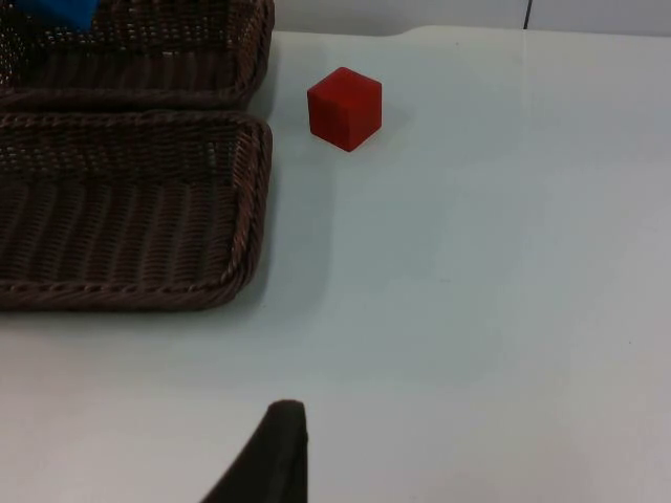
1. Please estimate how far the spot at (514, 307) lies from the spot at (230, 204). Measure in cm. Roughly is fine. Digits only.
24
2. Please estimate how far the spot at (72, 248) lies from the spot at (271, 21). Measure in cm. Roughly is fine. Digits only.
29
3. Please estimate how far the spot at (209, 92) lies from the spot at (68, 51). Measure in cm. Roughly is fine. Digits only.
24
